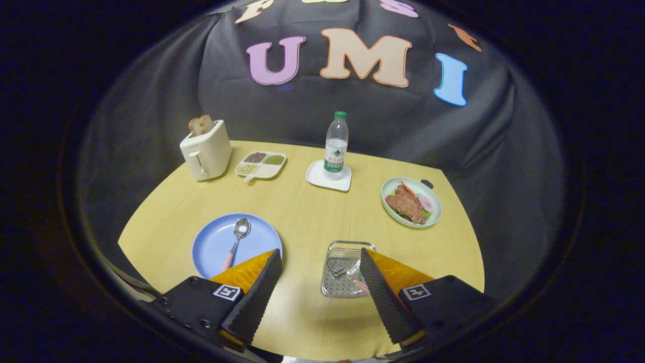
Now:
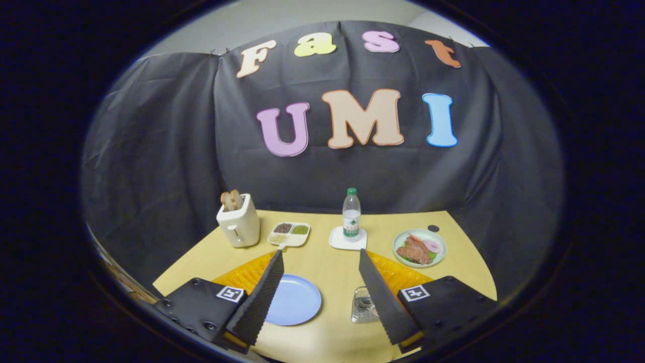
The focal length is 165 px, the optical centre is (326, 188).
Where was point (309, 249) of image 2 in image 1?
[280, 184]
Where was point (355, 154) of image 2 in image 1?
[350, 88]
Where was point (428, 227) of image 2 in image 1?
[421, 180]
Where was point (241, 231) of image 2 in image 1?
[205, 159]
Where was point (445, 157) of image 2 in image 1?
[451, 114]
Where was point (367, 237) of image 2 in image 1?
[351, 176]
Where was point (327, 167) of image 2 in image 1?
[315, 97]
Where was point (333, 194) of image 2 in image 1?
[318, 128]
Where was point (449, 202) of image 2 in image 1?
[447, 161]
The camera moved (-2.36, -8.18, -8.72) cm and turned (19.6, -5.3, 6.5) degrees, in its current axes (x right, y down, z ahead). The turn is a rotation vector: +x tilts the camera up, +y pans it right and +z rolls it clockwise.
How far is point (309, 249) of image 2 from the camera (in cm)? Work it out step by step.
In image 1: (280, 184)
Lens distortion: too large to triangulate
Depth by eye ~ 55.6 cm
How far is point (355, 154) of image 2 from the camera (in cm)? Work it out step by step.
In image 1: (350, 88)
Lens distortion: too large to triangulate
Depth by eye ~ 71.2 cm
